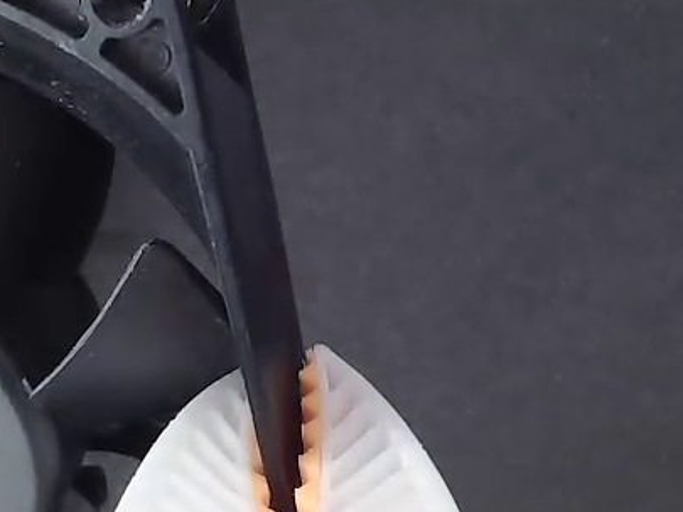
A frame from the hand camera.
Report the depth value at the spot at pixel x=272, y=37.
About 29.9 cm.
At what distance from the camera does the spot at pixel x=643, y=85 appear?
About 27.4 cm.
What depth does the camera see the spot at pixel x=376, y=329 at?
About 29.8 cm.
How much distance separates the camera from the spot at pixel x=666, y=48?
About 27.1 cm.
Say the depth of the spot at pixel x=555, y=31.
About 27.9 cm.
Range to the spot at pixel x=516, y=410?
About 28.9 cm.
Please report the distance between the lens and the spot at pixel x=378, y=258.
About 29.6 cm.
